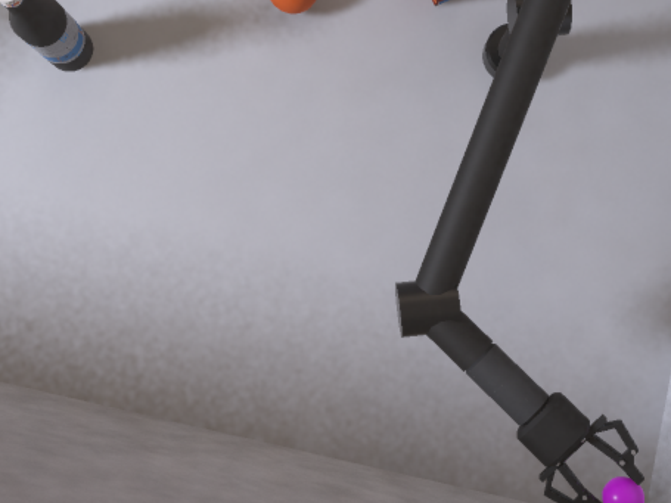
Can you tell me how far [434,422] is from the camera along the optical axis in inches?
45.86

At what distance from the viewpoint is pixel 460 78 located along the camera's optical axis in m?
1.190

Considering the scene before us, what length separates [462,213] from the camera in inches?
35.29

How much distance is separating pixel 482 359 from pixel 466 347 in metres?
0.019

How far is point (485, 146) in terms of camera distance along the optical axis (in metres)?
0.883

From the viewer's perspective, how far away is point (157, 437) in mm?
1037

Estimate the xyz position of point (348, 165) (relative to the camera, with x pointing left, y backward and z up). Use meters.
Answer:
(-0.017, -1.185, 0.110)

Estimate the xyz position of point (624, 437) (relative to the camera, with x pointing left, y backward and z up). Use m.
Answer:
(-0.276, -0.891, -0.177)

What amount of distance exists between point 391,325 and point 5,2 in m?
0.585

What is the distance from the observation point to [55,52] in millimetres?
1108

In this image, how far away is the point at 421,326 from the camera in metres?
0.916

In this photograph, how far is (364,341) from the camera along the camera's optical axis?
1.172 m

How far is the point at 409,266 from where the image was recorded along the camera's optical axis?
117.7cm

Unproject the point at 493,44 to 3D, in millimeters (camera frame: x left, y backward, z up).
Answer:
(-199, -1157, 260)
